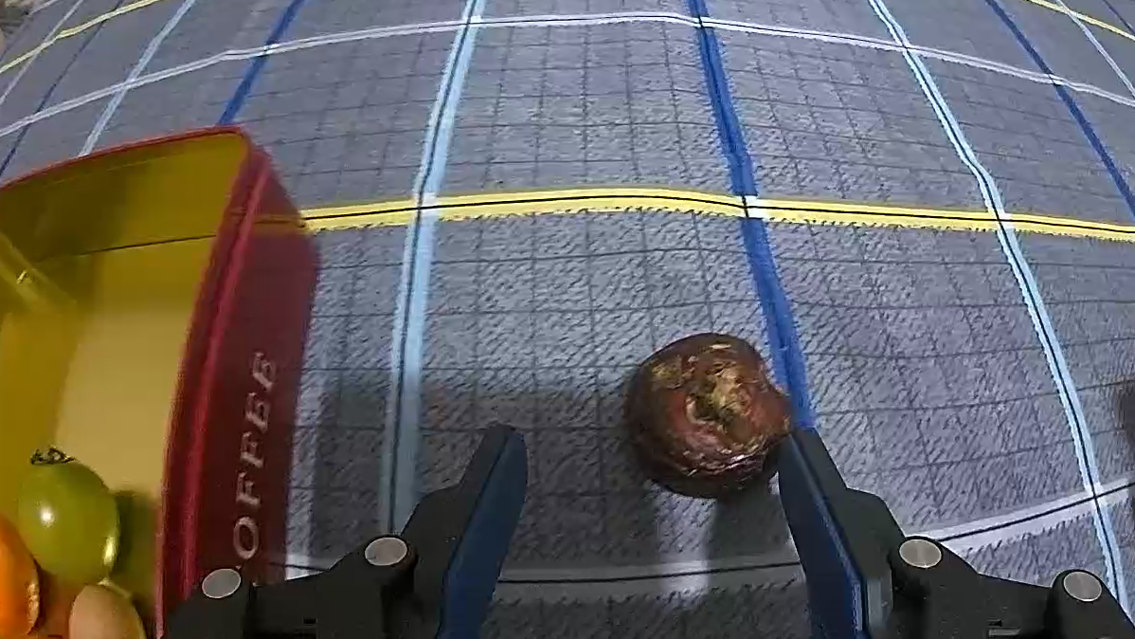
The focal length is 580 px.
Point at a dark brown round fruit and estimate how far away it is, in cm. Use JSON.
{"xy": [707, 412], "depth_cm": 12.4}
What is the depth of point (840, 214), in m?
0.186
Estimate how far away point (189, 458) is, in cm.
8.4
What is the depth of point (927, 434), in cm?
14.7
